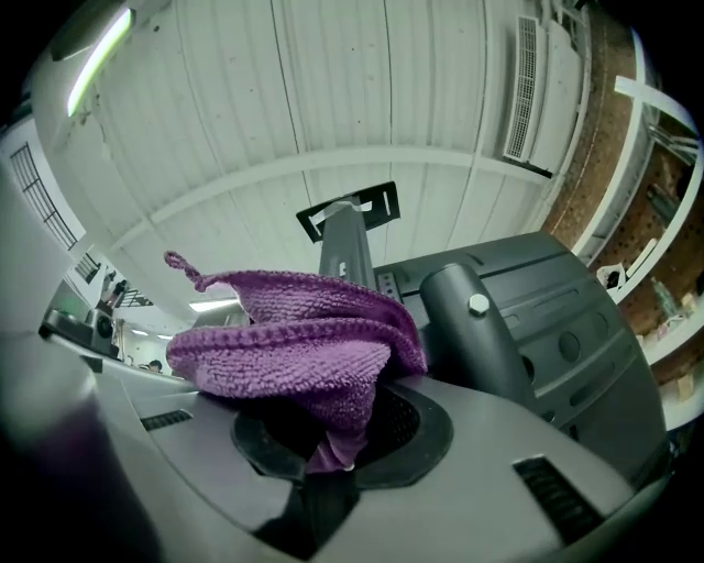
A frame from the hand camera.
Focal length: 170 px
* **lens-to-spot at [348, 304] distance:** 0.08 meters
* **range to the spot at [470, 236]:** 1.71 meters
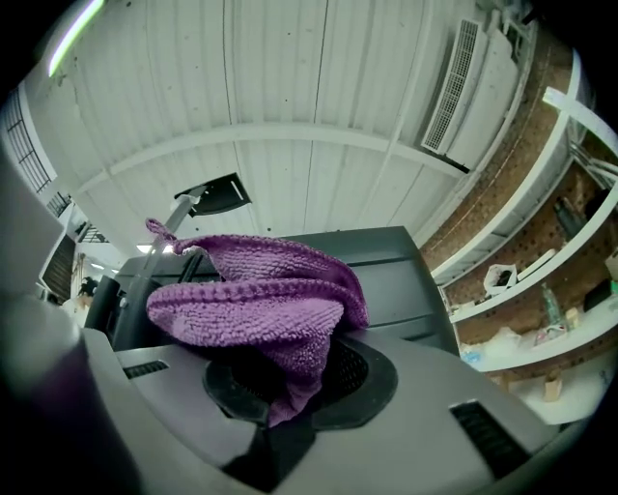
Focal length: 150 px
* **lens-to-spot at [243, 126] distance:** 0.92 meters
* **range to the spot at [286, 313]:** 0.07 meters
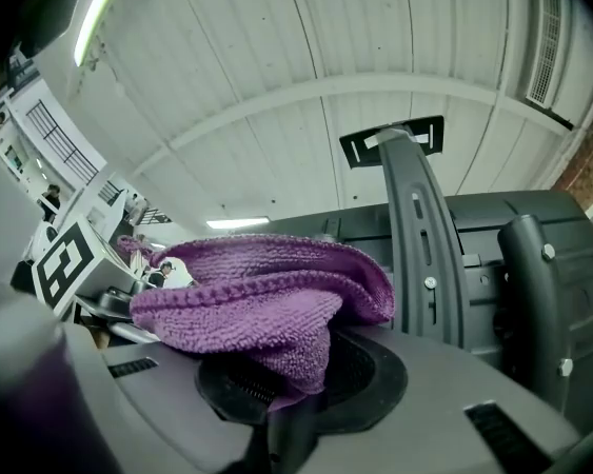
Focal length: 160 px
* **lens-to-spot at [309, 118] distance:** 1.19 meters
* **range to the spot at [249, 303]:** 0.06 meters
